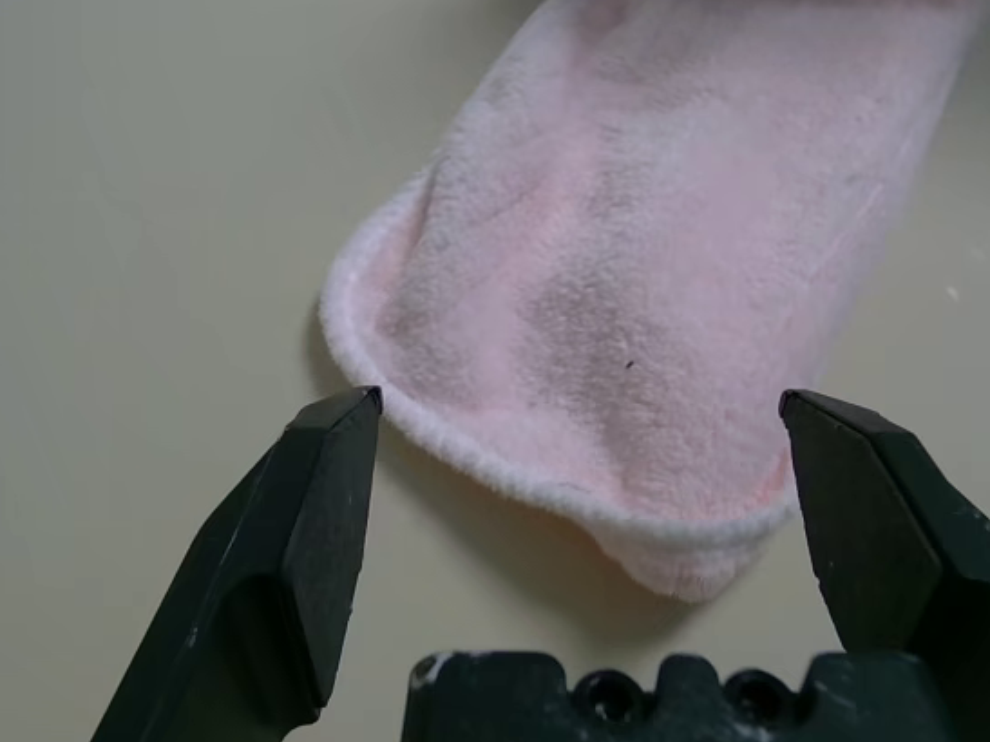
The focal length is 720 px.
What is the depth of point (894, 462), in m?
0.094
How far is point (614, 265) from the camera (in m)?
0.214
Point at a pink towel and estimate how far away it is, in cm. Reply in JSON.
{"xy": [628, 252], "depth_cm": 21.4}
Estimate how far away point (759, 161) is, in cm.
22.3
